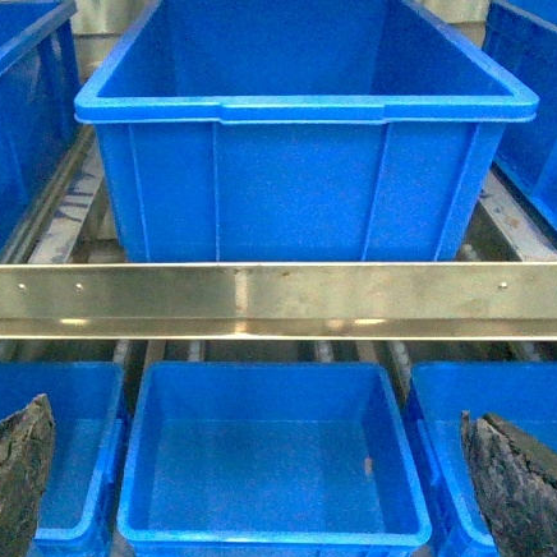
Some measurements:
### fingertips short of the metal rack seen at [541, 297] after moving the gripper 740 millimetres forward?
no

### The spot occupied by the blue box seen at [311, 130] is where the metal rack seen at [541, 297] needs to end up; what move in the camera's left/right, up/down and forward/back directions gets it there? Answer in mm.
left 205 millimetres, up 130 millimetres, back 33 millimetres

